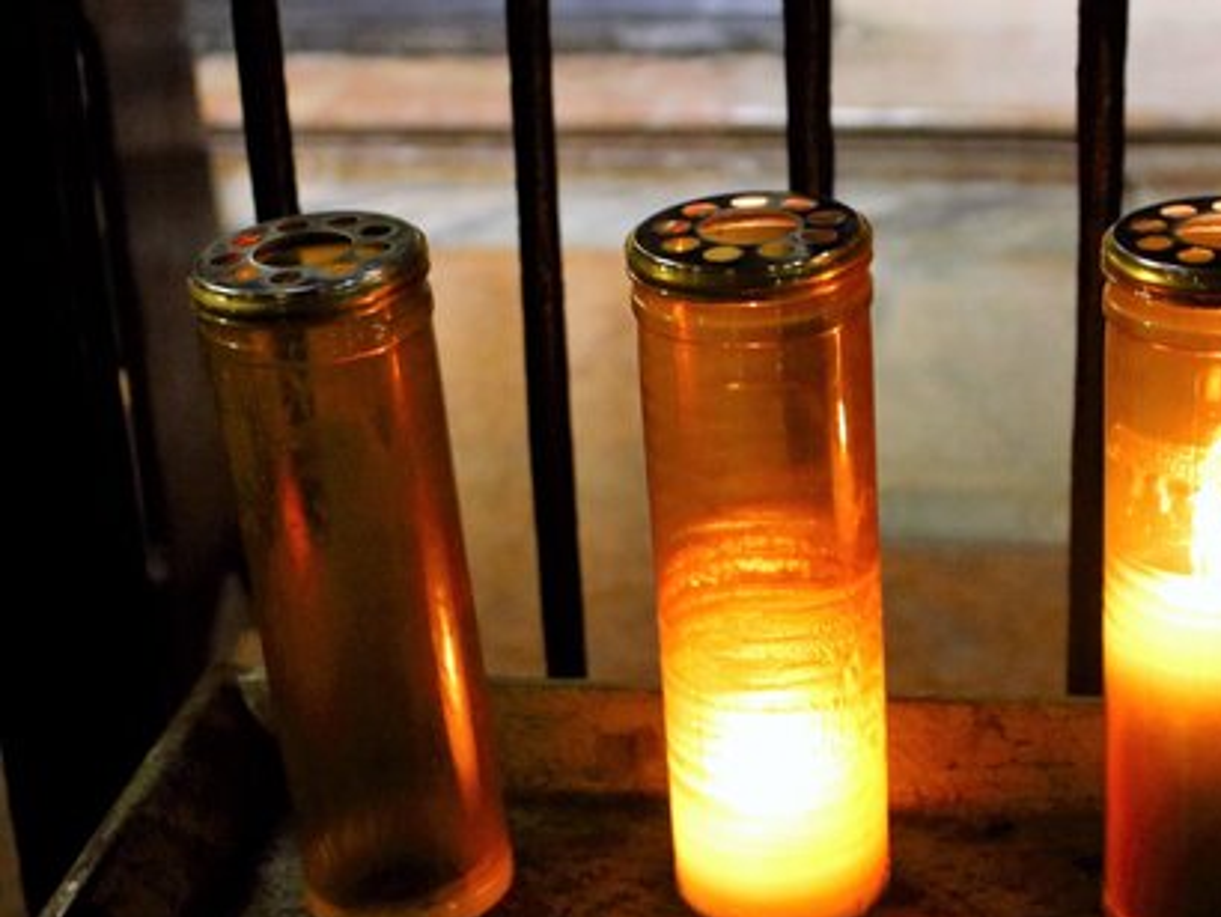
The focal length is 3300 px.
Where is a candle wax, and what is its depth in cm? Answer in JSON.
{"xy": [1216, 757], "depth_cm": 93.9}
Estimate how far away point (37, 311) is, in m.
1.11
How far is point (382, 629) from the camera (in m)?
0.96
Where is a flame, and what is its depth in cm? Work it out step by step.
Pixel: (1213, 516)
Opposite edges: (1213, 576), (1219, 430)
Apparent size = √((1219 − 1213)² + (576 − 430)²) = 146 px
Actual size ≈ 4.0 cm
Depth = focal length × actual size / apparent size = 3300 × 4.0 / 146 = 90.4 cm
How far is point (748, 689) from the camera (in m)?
0.95
